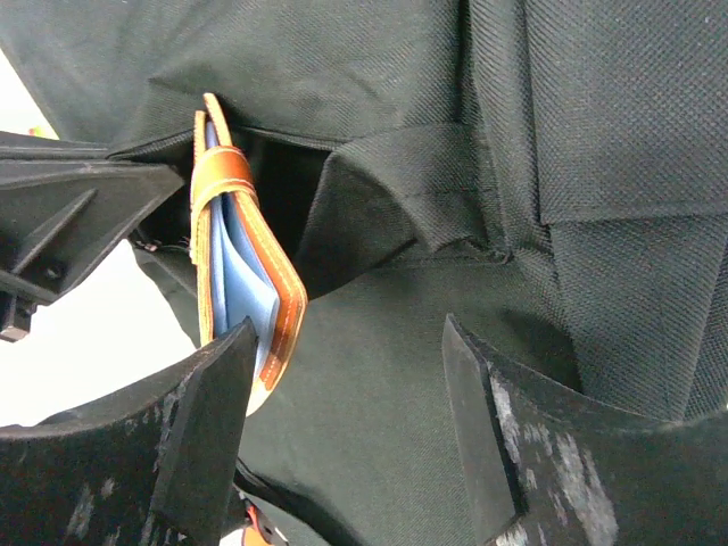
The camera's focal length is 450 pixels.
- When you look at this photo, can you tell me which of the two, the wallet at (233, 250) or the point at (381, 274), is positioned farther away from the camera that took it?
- The point at (381, 274)
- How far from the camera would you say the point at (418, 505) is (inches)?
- 8.4 inches
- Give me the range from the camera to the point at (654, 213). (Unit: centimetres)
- 9.5 centimetres
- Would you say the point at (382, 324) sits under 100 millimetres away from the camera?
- No
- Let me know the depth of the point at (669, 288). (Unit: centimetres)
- 10.0 centimetres
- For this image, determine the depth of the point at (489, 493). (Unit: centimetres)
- 9.4 centimetres
